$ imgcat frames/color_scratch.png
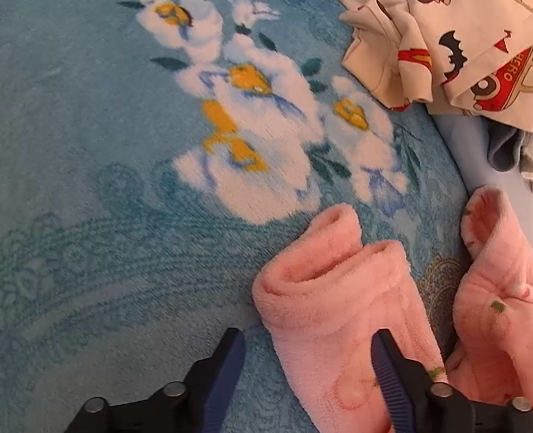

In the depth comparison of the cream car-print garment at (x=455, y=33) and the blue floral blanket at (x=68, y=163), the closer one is the blue floral blanket.
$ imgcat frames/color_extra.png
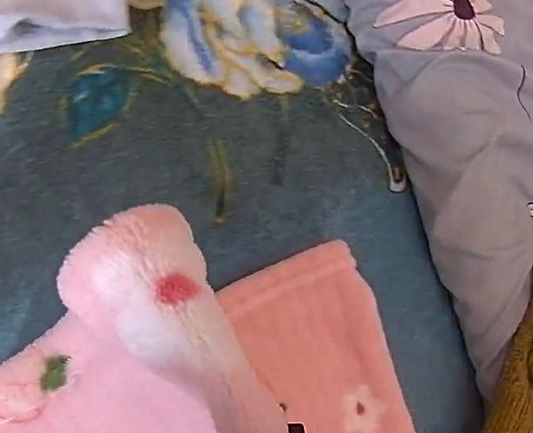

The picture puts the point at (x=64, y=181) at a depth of 24.1 cm.
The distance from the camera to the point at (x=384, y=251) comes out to 34.8 cm.
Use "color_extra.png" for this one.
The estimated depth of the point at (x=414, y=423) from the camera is 32.5 cm.
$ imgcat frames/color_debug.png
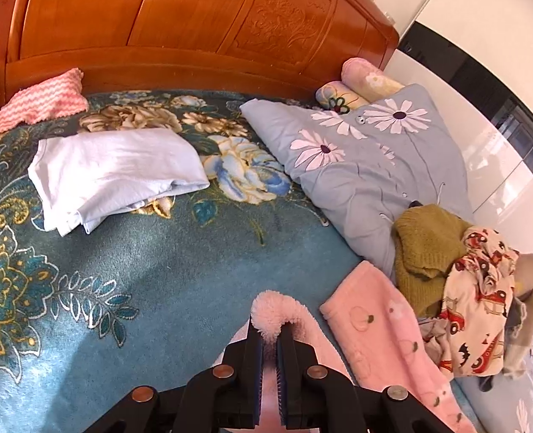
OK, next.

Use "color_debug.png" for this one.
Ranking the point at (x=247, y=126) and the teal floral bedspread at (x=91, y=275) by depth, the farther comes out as the point at (x=247, y=126).
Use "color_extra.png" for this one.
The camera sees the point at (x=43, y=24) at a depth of 23.1 cm.
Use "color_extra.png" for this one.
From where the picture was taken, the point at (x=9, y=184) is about 22.5 cm away.
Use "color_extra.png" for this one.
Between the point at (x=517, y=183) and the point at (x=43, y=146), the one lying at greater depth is the point at (x=517, y=183).
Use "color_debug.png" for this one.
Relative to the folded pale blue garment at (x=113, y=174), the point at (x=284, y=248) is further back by 9.1 cm.
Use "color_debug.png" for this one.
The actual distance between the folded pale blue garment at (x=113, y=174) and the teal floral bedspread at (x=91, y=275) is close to 13.7 cm.
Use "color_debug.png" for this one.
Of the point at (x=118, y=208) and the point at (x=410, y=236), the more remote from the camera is the point at (x=410, y=236).
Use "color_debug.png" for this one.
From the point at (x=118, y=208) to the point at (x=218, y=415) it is 28.5 cm.
